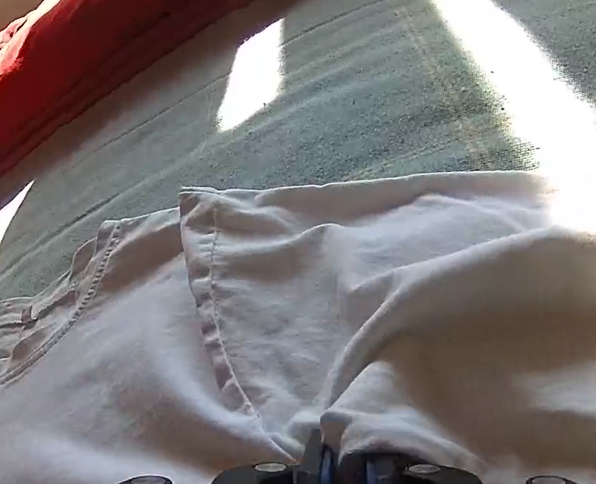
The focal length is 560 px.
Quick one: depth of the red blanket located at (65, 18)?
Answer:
60.7 centimetres
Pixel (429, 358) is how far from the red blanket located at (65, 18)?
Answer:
63.6 centimetres
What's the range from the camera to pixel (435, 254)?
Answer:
18.8 centimetres
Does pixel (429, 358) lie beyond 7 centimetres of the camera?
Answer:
yes
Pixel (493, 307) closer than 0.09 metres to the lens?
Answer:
no
